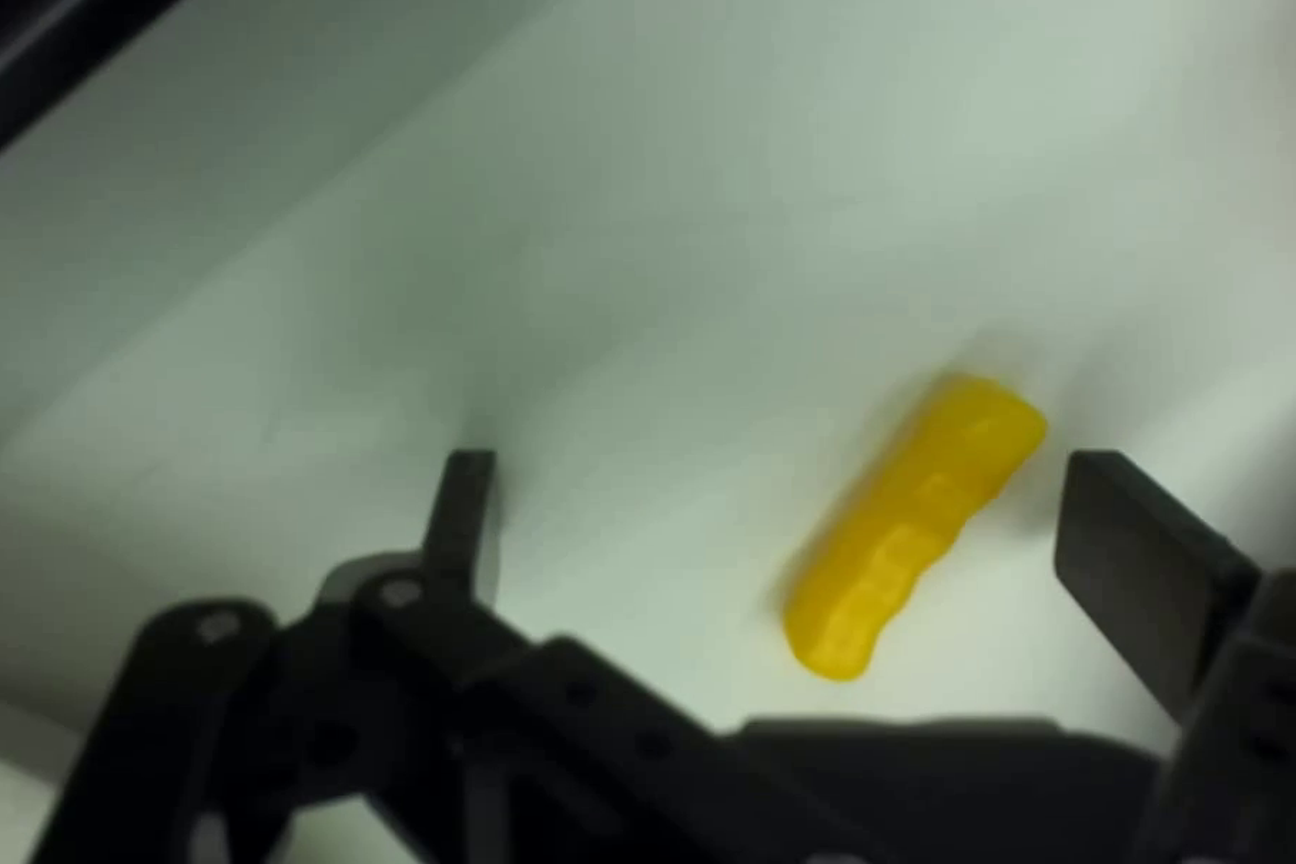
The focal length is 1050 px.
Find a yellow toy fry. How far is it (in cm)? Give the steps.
Pixel: (914, 528)
Opposite edges: (796, 657), (1007, 386)
Size in the image = √((1007 − 796)² + (657 − 386)²) = 343 px
Physical size ≈ 5.4 cm
Depth = focal length × physical size / size in the image = 1050 × 5.4 / 343 = 16.5 cm
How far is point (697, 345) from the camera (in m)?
0.159
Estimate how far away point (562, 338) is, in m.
0.158
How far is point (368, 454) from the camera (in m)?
0.163
